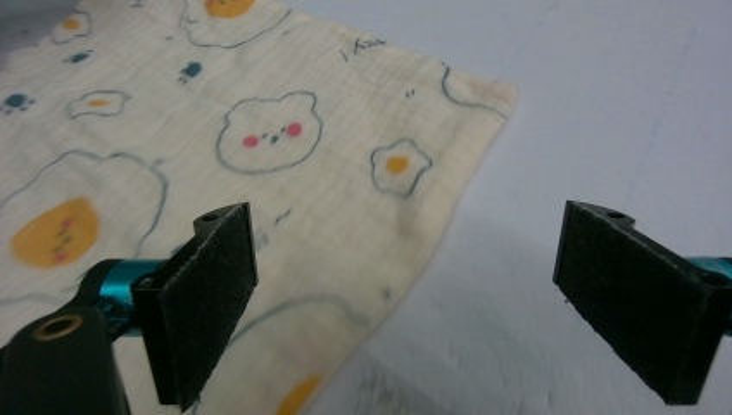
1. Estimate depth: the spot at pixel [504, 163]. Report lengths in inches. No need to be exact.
Around 6 inches
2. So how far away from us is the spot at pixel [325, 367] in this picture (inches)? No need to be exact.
Around 5 inches
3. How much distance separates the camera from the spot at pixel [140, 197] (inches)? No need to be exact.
Around 7 inches
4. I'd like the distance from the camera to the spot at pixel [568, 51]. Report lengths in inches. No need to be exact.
Around 8 inches
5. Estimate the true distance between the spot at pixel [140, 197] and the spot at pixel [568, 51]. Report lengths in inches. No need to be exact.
Around 9 inches
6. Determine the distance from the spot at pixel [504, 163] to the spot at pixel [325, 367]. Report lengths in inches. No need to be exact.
Around 4 inches
